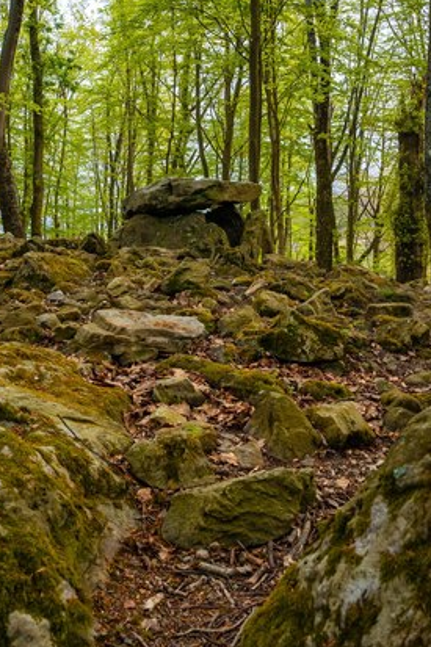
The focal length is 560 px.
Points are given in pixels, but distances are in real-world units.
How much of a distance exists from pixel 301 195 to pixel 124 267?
67.9 feet

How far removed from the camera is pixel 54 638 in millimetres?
2125

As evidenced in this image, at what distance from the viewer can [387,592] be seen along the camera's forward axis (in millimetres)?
1588

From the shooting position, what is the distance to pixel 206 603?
8.59 ft

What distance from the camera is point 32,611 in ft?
7.00

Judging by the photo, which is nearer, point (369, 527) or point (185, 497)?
point (369, 527)

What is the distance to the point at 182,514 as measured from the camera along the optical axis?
10.1ft

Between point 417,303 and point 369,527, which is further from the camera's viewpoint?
point 417,303

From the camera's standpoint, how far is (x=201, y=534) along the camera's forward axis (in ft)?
9.85

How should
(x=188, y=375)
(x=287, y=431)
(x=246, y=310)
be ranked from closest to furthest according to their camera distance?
(x=287, y=431) → (x=188, y=375) → (x=246, y=310)

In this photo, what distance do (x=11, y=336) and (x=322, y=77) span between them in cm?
1070

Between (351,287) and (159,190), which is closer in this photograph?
(351,287)

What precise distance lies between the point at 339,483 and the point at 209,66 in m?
17.6

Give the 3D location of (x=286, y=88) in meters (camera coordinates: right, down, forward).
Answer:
(1.93, -6.42, 14.77)

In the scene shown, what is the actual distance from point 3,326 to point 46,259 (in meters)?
2.17

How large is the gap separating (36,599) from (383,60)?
57.2 ft

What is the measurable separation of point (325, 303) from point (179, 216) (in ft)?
13.9

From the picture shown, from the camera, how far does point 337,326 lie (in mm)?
6196

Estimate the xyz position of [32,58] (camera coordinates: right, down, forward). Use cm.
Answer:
(-485, -699, 1411)

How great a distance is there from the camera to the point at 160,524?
122 inches

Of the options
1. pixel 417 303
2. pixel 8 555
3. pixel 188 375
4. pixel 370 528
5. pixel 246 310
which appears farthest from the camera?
pixel 417 303

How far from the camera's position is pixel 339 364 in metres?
5.46

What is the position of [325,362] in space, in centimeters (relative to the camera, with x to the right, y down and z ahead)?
(105, 36, 547)
